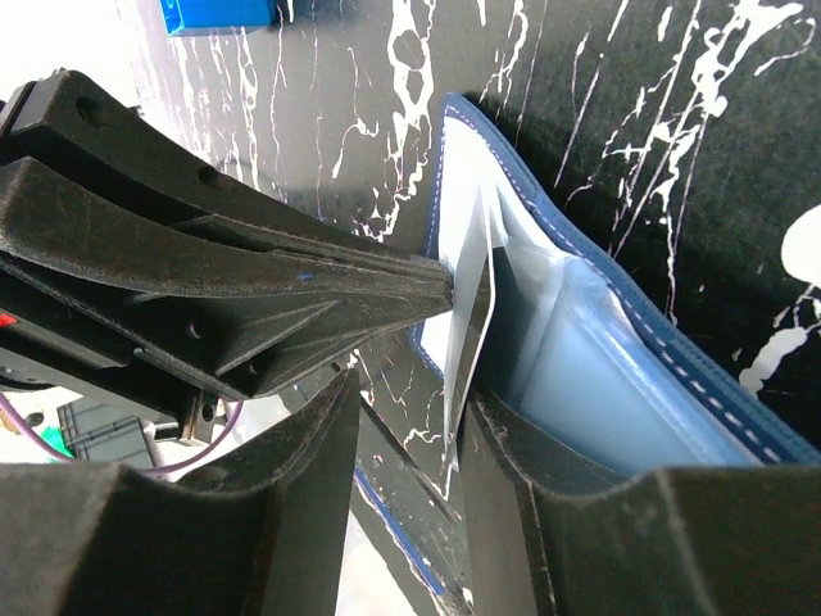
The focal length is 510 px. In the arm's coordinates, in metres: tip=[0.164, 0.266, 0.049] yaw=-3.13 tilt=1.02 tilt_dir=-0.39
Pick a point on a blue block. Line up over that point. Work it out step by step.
Blue block: at (184, 22)
Spot straight below the gripper: (452, 360)
Error right in the image ≈ -0.149 m
Error up in the image ≈ 0.093 m
Image right, in the arm's axes = (cos(yaw), sin(yaw)) = (cos(-3.13), sin(-3.13)) = (-1.000, -0.012)
Image up, in the arm's axes = (-sin(yaw), cos(yaw)) = (0.012, -1.000)
Move = error right × image right + error up × image up = -0.149 × (-1.000, -0.012) + 0.093 × (0.012, -1.000) = (0.150, -0.091) m
New position = tip + move = (0.164, 0.266) + (0.150, -0.091) = (0.314, 0.175) m
Distance to move = √(0.150² + (-0.091)²) = 0.175 m
Lined up to begin with (within 0.02 m)? 0.175 ≥ 0.02, so no
